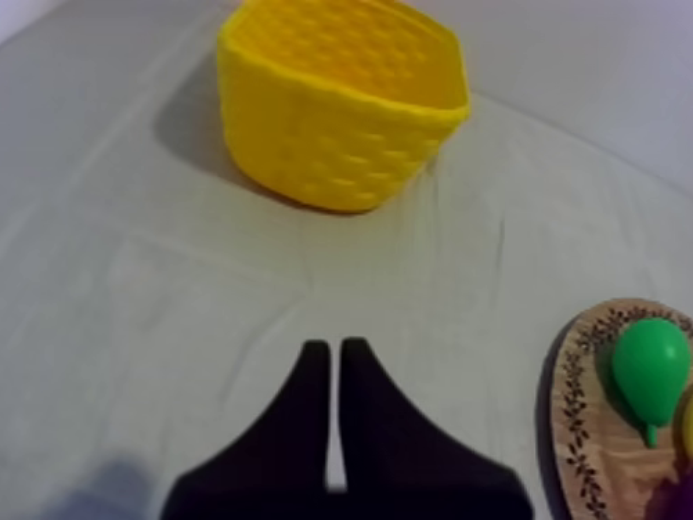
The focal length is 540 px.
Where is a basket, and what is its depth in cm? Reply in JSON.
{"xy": [342, 98], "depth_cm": 34.0}
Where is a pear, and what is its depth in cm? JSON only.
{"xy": [650, 368], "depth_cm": 35.2}
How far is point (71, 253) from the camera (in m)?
0.352
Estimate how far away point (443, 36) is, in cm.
47.6
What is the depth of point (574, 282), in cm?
46.9
